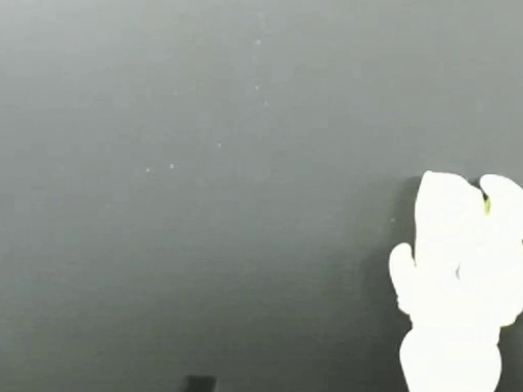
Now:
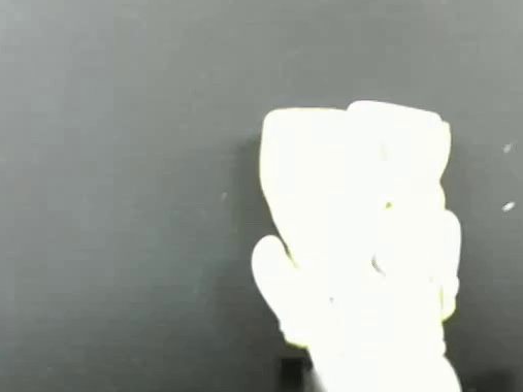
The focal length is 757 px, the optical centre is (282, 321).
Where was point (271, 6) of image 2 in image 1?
[445, 99]
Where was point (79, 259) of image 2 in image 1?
[289, 239]
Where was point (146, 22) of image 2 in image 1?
[362, 97]
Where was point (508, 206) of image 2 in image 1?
out of view
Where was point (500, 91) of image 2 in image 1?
out of view
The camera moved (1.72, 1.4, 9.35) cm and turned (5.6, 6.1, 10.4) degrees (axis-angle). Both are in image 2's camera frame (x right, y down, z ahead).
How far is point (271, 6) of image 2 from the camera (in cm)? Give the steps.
Same point in image 1: (445, 99)
Lens distortion: small
With the camera's turn undone = (445, 99) rotated by (-5.6, -6.1, -10.4) degrees = (325, 162)
Shift in y = 162 - 6 = 156 px
Pixels from centre = 162 - 321 = -159 px
Depth = (focal length * move down - pixels from centre * move ahead) / shift = (757 * 1.4 - (-159) * 9.35) / 156 = (1059.8 - (-1486.65)) / 156 = 2546.45 / 156 = 16.3 cm
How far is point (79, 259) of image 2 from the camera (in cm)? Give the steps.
Same point in image 1: (289, 239)
Lens distortion: small
With the camera's turn undone = (289, 239) rotated by (-5.6, -6.1, -10.4) degrees = (200, 320)
Shift in x = 200 - 79 = 121 px
Pixels from centre = 200 - 282 = -82 px
Depth = (focal length * move right - pixels from centre * move ahead) / shift = (757 * 1.72 - (-82) * 9.35) / 121 = (1302.04 - (-766.7)) / 121 = 2068.74 / 121 = 17.1 cm
